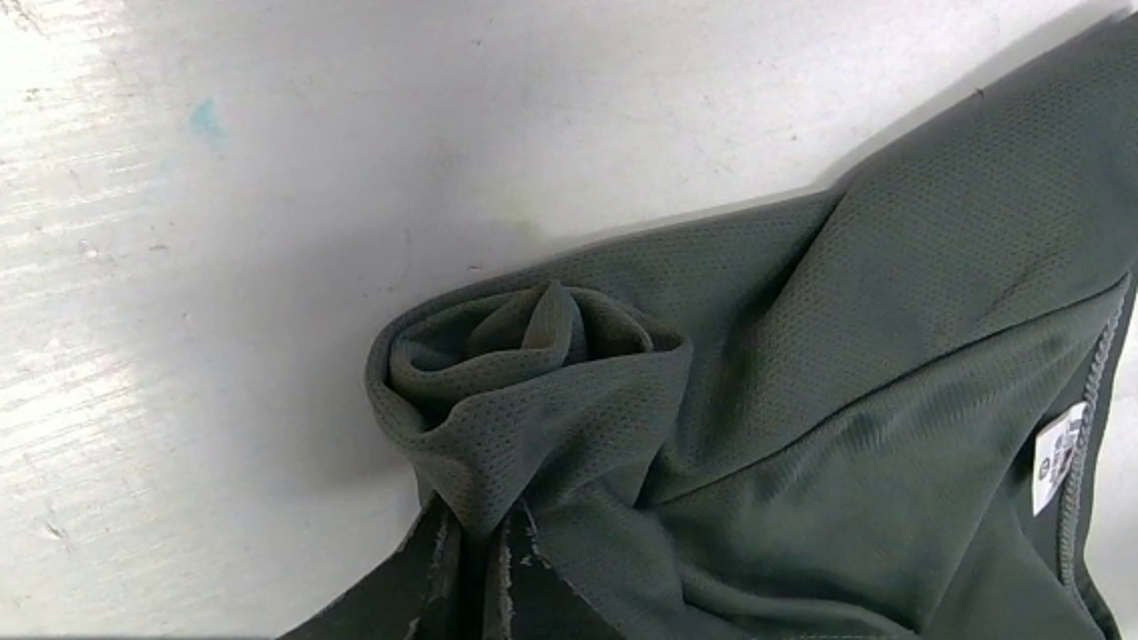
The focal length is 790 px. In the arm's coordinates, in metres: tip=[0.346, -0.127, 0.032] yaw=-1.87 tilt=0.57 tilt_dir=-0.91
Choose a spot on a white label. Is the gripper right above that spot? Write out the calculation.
White label: at (1056, 442)
Spot straight below the gripper: (452, 457)
Offset right in the picture ≈ 0.180 m
Offset up in the picture ≈ -0.021 m
Picture right, in the arm's axes = (cos(yaw), sin(yaw)) = (cos(-1.87), sin(-1.87)) = (-0.295, -0.956)
Picture up, in the arm's axes = (-sin(yaw), cos(yaw)) = (0.956, -0.295)
Move = offset right × picture right + offset up × picture up = 0.180 × (-0.295, -0.956) + (-0.021) × (0.956, -0.295) = (-0.073, -0.166) m
Target = tip + move = (0.346, -0.127) + (-0.073, -0.166) = (0.273, -0.293) m
Length of the move = √((-0.073)² + (-0.166)²) = 0.181 m
Lined up (within 0.02 m)? 0.181 ≥ 0.02, so no
